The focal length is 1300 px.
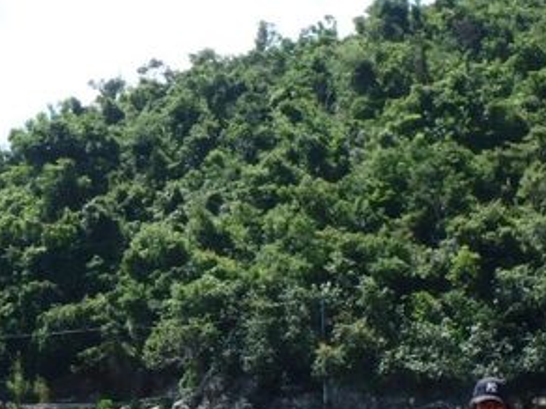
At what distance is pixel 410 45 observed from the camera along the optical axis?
62.2 meters

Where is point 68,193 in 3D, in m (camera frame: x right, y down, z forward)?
(-9.23, -0.50, 59.86)

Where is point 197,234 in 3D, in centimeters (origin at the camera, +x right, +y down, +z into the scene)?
(-296, 118, 5146)

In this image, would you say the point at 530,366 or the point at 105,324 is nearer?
the point at 530,366

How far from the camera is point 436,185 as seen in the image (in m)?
47.0

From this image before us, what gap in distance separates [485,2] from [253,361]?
34.5 meters

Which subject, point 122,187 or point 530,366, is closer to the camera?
point 530,366

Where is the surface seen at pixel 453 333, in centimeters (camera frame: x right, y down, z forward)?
(549, 393, 3921)

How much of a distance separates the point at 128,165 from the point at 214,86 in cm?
691

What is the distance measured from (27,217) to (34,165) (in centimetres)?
688

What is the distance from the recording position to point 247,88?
66.7 m

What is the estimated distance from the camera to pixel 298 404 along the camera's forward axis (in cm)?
4021

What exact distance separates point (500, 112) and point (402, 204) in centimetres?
643

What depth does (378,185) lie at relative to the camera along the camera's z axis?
49.2 m

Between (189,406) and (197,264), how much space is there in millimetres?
8035

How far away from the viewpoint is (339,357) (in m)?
39.2

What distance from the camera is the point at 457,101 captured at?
5311cm

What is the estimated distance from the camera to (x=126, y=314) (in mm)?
49503

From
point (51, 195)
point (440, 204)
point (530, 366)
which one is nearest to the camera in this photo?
point (530, 366)

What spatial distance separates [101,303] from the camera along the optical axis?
51.2 metres

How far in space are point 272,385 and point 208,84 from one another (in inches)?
1113

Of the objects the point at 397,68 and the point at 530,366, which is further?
the point at 397,68

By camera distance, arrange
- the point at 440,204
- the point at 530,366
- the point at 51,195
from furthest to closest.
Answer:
the point at 51,195
the point at 440,204
the point at 530,366
